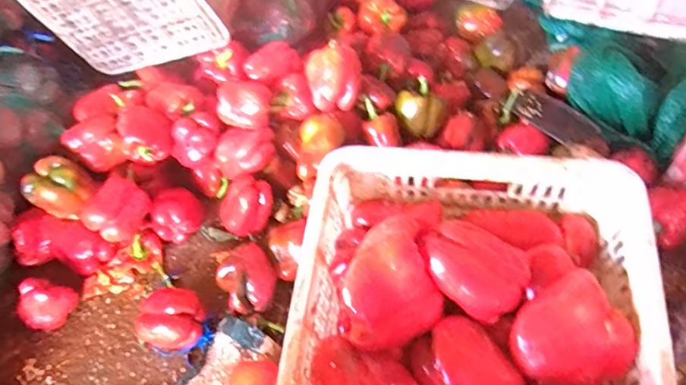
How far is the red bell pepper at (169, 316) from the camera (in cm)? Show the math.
Edges: (134, 320), (205, 319)
Actual size ≈ 11.4 cm
Apparent size = √((205 − 134)² + (320 − 319)²) = 71 px
Focal length ≈ 520 px
Distance = focal length × actual size ÷ apparent size = 520 × 11.4 ÷ 71 = 83.5 cm
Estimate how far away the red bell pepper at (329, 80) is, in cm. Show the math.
Edges: (331, 40), (331, 110)
Actual size ≈ 13.5 cm
Apparent size = 110 − 40 = 70 px
Distance = focal length × actual size ÷ apparent size = 520 × 13.5 ÷ 70 = 100.3 cm
